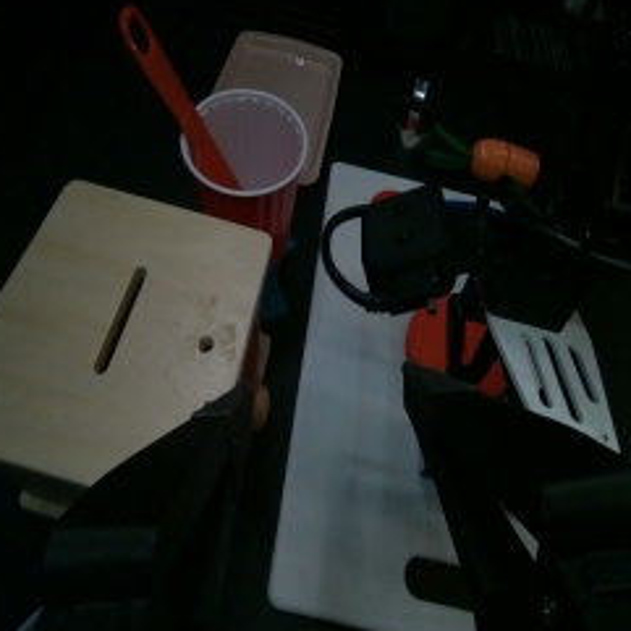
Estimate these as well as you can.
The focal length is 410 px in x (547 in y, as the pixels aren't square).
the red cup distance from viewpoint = 36.5 cm.
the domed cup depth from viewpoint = Domed cup not visible.
